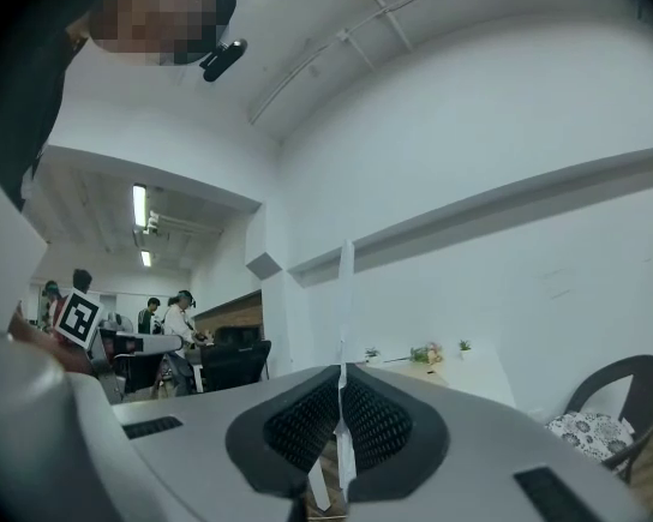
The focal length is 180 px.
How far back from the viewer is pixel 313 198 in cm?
142.8

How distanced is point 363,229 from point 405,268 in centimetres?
33.5

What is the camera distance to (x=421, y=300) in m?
0.89

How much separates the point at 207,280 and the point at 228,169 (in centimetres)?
312.4

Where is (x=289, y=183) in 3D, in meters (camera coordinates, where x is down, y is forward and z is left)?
(-0.774, 1.745, 0.368)

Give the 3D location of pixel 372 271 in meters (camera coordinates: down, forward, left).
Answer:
(0.068, 1.142, -0.297)

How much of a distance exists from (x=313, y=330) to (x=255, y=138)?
209.0cm

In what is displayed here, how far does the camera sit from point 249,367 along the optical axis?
1.13 meters

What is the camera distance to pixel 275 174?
1.89m

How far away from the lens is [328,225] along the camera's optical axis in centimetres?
126.4

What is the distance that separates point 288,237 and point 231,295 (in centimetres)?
160.3

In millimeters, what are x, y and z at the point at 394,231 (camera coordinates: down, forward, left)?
(-176, 991, -384)

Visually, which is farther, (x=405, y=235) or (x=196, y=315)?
(x=196, y=315)

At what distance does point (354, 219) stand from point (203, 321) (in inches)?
186.42

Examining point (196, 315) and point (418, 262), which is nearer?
point (418, 262)

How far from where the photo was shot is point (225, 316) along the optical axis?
2.96 metres

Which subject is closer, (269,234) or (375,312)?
(375,312)

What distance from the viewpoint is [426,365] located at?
685 mm

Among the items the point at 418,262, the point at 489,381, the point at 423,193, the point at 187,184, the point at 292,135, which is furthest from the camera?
the point at 292,135

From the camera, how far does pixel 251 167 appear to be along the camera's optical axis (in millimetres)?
1677

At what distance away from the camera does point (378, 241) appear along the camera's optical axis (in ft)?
3.69

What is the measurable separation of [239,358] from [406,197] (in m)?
1.41

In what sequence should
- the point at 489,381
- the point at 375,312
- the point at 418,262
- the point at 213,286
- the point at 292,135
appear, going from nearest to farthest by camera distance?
the point at 489,381 → the point at 418,262 → the point at 375,312 → the point at 292,135 → the point at 213,286
